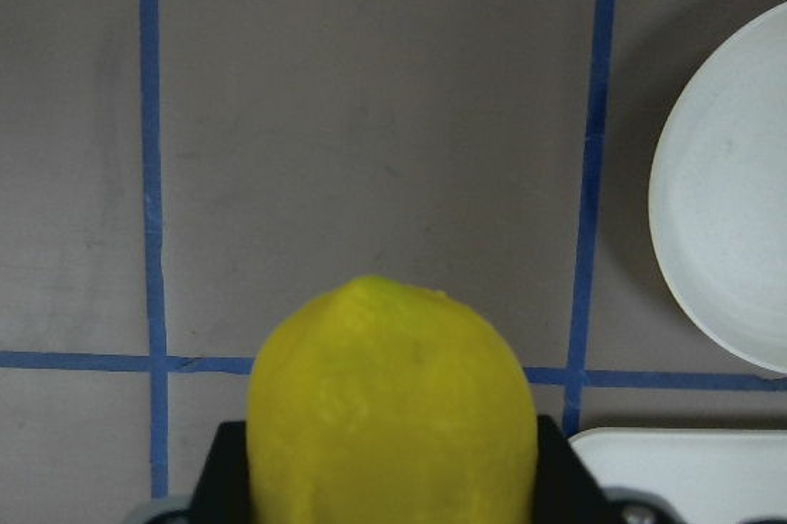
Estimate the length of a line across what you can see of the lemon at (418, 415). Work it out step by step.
Physical size ≈ 5.7 cm
Edge pixels: (248, 415), (535, 415)
Size in the image = 535 − 248 = 287 px
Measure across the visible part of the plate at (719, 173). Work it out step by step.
Physical size ≈ 14.9 cm
Edge pixels: (717, 49), (717, 342)
Size in the image = 342 − 49 = 293 px
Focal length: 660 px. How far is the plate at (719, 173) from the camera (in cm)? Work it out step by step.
Distance from the camera = focal length × physical size ÷ size in the image = 660 × 14.9 ÷ 293 = 33.6 cm
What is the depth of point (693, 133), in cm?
34.7
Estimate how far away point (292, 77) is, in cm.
35.2
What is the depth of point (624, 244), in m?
0.364
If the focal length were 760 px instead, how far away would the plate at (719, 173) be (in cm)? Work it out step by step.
Distance from the camera = focal length × physical size ÷ size in the image = 760 × 14.9 ÷ 293 = 38.6 cm
